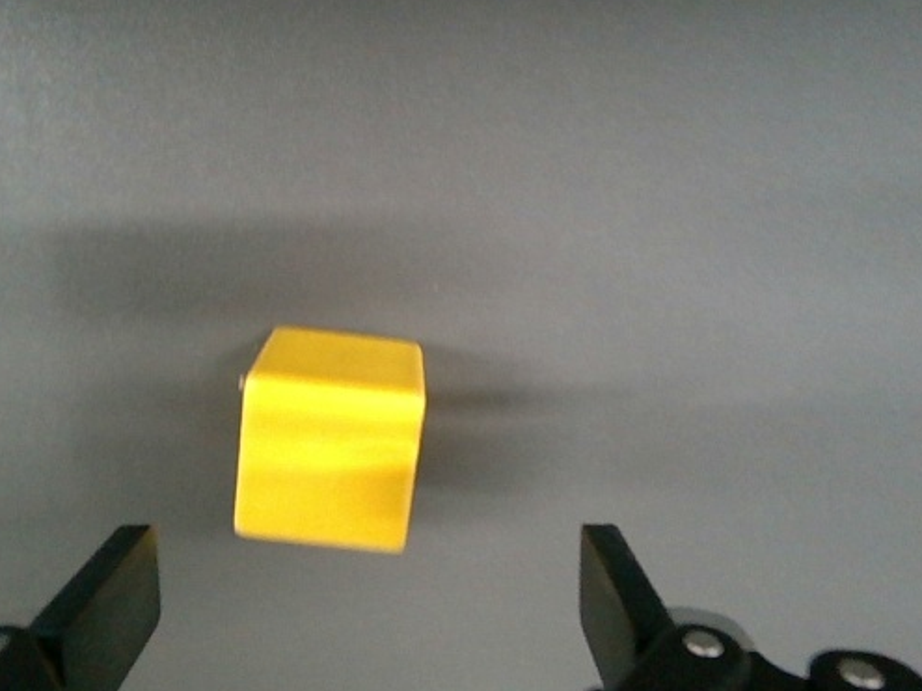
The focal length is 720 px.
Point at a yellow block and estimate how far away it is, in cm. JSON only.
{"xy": [332, 399], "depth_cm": 19.5}
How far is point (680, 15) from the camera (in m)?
0.22
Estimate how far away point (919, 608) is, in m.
0.27
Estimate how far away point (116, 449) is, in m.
0.25
